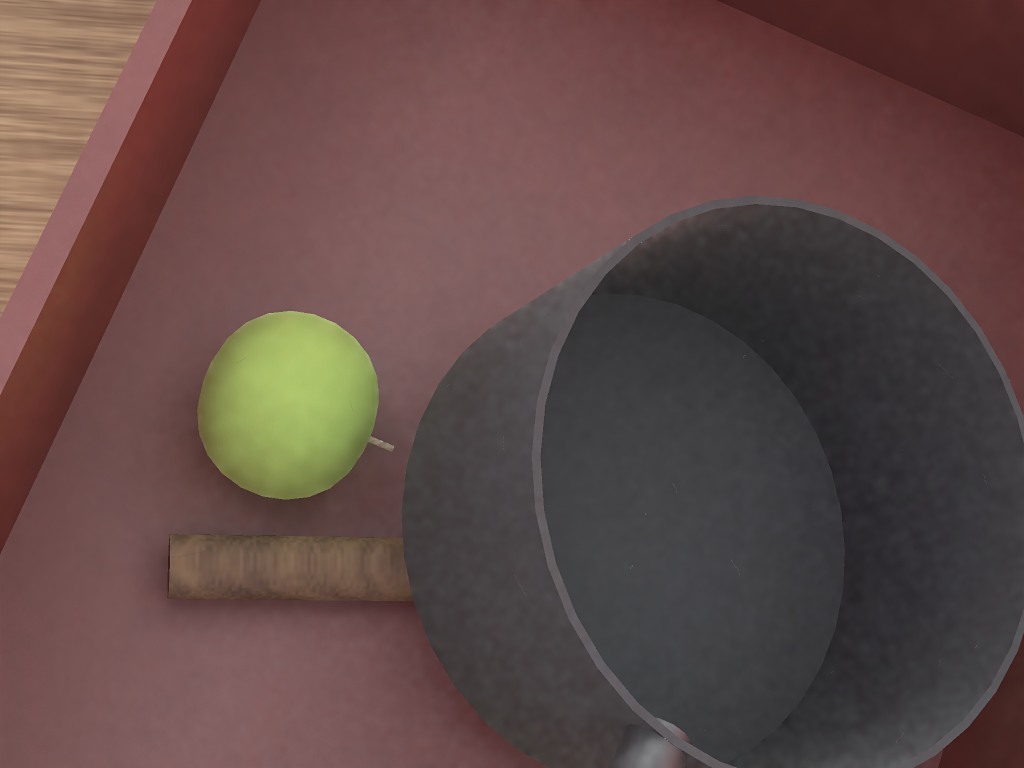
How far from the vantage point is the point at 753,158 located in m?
0.843

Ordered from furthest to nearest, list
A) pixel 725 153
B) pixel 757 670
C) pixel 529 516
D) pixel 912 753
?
1. pixel 725 153
2. pixel 757 670
3. pixel 912 753
4. pixel 529 516

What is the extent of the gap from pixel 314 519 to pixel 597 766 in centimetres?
16.4

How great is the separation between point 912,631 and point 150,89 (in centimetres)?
34.0

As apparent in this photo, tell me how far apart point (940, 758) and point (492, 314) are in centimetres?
26.0

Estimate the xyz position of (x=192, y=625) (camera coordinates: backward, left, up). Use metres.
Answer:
(-0.738, 0.123, -0.093)

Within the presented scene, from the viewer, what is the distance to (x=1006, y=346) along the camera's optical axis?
2.768ft

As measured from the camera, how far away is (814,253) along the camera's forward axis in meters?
0.693

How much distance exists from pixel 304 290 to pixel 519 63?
143 millimetres

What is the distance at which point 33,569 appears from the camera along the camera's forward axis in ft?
2.401

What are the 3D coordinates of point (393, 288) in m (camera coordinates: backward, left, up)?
(-0.793, 0.049, 0.040)

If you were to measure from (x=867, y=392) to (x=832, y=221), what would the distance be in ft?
0.323

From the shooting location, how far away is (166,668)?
732mm

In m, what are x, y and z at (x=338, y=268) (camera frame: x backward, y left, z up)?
(-0.790, 0.072, 0.048)

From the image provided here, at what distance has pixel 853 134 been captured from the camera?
0.857m

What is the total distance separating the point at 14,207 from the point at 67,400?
0.295 feet

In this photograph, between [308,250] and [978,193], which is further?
[978,193]

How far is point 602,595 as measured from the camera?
2.364ft

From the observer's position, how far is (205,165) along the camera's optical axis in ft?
2.593

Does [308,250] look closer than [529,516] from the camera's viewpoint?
No

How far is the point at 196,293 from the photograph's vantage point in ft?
2.542

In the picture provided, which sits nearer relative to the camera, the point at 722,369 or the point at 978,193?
the point at 722,369

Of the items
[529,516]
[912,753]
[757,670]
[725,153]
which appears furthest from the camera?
[725,153]
